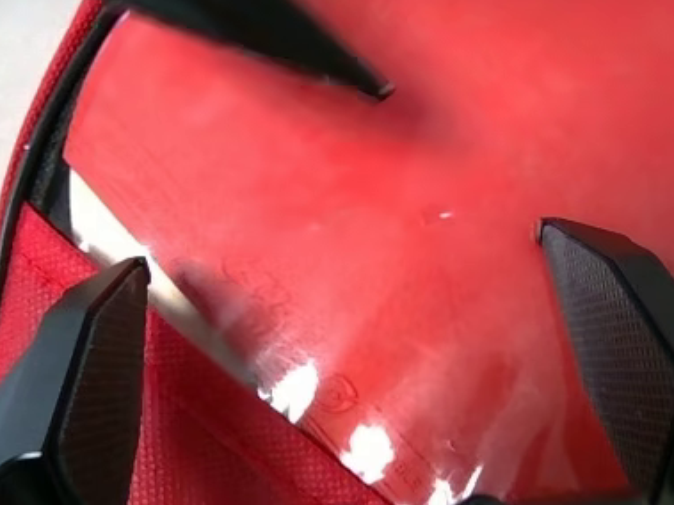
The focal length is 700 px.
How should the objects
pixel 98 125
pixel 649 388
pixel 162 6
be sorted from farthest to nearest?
pixel 98 125, pixel 162 6, pixel 649 388

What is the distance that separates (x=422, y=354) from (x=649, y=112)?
0.061 m

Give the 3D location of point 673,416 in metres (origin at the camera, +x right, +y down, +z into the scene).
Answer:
(0.038, 0.019, 0.079)

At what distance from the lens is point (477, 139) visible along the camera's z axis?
5.22 inches

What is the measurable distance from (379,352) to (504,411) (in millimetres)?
26

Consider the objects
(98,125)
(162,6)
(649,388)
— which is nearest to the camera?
(649,388)

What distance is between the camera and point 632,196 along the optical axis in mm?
124

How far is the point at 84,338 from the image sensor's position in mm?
90

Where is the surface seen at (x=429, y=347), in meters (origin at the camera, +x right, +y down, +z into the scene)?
(0.018, 0.018, 0.134)

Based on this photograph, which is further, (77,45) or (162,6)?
(77,45)

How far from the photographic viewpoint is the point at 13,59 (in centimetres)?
17.4

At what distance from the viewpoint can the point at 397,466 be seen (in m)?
0.133

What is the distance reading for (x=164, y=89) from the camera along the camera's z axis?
0.162 meters

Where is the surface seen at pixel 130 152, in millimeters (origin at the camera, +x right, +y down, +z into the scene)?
(-48, -23, 162)

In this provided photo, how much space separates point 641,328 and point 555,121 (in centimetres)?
5.5

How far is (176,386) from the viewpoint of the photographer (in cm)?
14.8

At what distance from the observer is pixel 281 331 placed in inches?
5.74

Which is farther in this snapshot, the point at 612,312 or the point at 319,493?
the point at 319,493

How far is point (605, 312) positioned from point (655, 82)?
54 millimetres

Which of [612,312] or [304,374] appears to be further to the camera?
[304,374]

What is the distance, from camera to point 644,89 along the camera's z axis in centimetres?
12.6

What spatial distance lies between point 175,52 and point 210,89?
0.013 m

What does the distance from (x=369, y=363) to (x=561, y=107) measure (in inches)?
2.41
